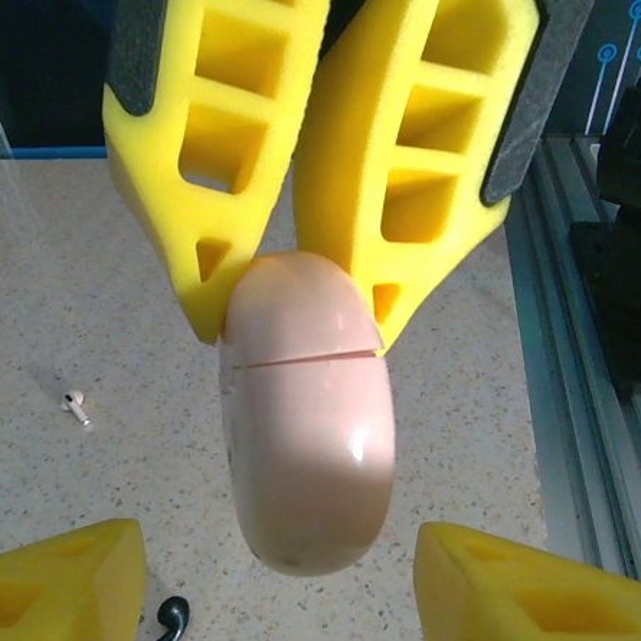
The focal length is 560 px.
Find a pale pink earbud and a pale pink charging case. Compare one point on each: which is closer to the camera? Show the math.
Pale pink earbud: pixel (77, 408), depth ~ 37.0 cm
Pale pink charging case: pixel (307, 432), depth ~ 6.5 cm
Depths: 6.5 < 37.0
Answer: pale pink charging case
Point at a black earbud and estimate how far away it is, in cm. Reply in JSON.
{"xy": [176, 612], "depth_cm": 25.7}
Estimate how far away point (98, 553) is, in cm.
7.6
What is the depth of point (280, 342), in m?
0.069
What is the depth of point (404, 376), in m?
0.371
